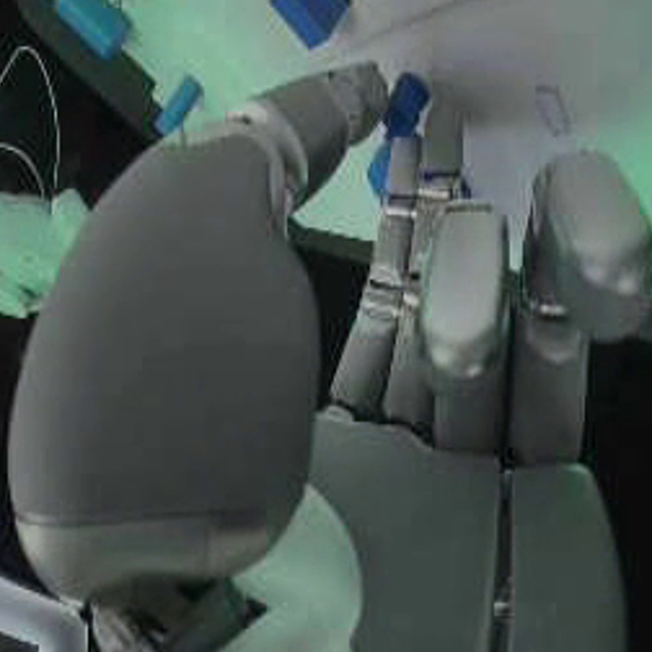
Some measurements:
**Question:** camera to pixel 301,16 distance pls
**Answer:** 0.090 m

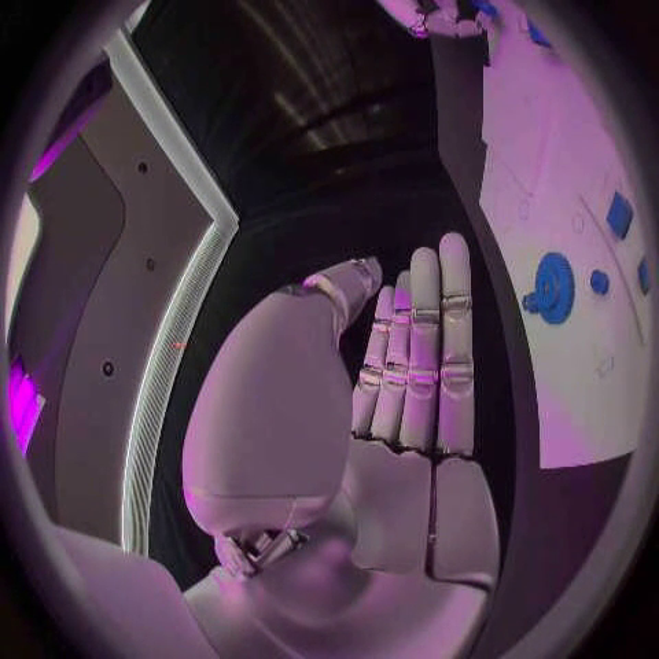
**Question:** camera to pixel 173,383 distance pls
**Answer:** 1.102 m

